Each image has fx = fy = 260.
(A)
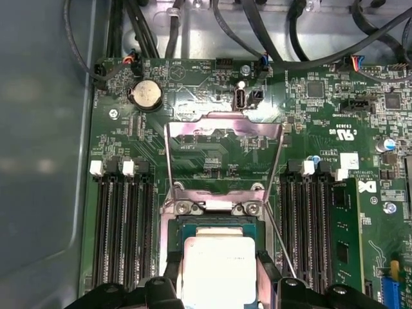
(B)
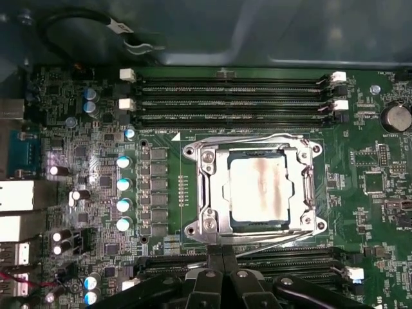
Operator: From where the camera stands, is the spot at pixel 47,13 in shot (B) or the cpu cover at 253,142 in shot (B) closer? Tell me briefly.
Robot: The spot at pixel 47,13 in shot (B) is the nearer one.
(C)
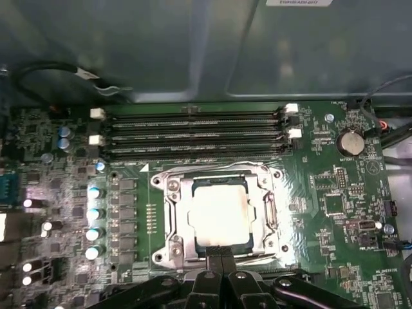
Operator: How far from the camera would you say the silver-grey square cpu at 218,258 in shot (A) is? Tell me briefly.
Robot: Close to 14.7 cm.
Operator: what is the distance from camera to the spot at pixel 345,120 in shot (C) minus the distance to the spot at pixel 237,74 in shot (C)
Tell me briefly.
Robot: by 4.4 cm
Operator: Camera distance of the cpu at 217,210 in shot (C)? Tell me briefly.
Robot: Somewhere near 18.6 cm.
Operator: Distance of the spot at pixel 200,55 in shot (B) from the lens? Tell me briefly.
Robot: I'd say 17.9 cm.
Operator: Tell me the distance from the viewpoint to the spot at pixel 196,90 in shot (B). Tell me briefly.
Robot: 18.4 cm, roughly.
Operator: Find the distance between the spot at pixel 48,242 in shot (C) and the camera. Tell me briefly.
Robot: About 18.0 cm from the camera.
